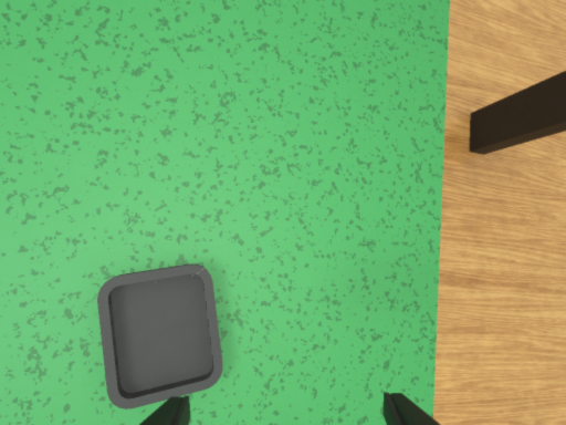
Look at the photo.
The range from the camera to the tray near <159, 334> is 26.1cm.
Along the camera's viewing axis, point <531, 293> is 148.4cm out.
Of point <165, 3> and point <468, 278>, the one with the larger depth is point <468, 278>.
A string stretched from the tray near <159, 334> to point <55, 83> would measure 21.0cm.
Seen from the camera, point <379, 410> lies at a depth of 31.2cm.
